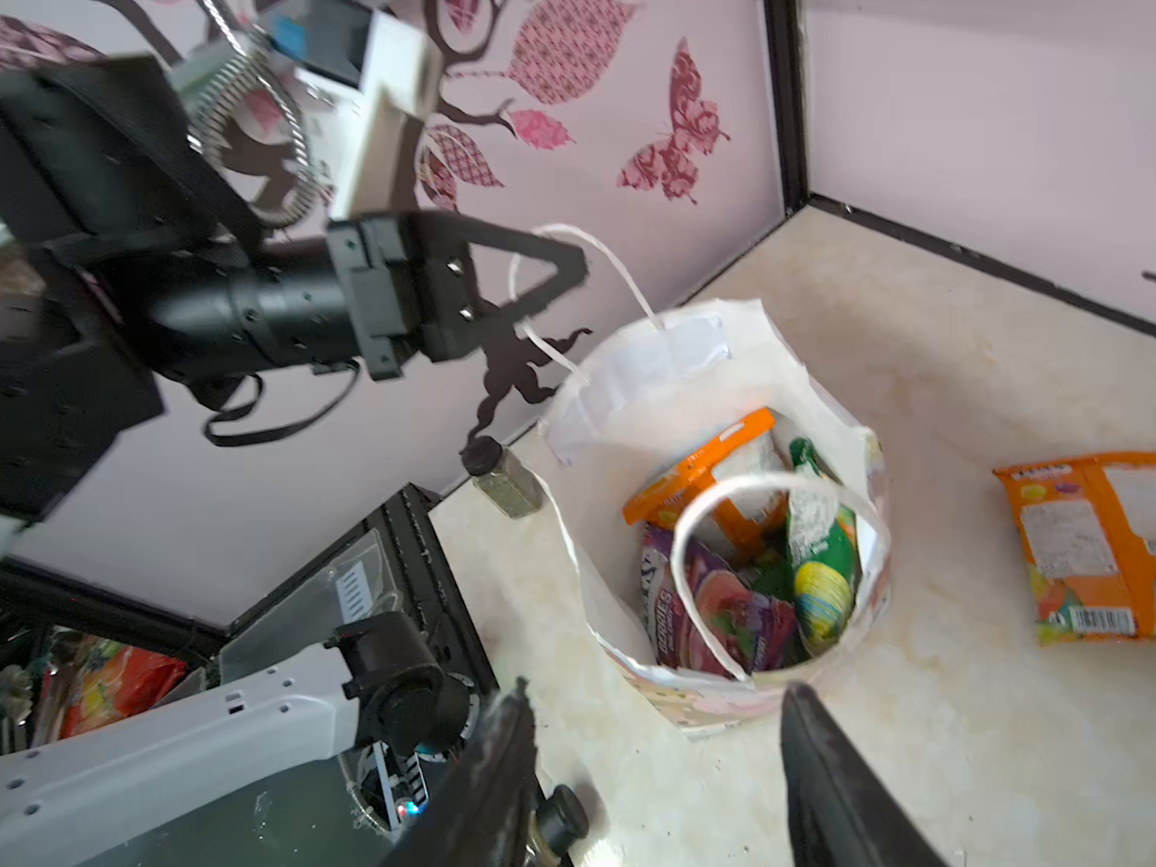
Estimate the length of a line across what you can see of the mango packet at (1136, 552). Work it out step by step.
Physical size ≈ 14.6 cm
Edges: (1121, 451), (1149, 639)
Apparent size = √((1149 − 1121)² + (639 − 451)²) = 190 px
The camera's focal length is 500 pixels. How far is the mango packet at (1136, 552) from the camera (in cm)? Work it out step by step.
Depth = focal length × physical size ÷ apparent size = 500 × 14.6 ÷ 190 = 38.4 cm
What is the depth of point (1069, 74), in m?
0.474
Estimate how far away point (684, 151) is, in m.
0.689
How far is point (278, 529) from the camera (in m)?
0.638
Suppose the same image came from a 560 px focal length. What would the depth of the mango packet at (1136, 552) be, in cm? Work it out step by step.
Depth = focal length × physical size ÷ apparent size = 560 × 14.6 ÷ 190 = 43.0 cm
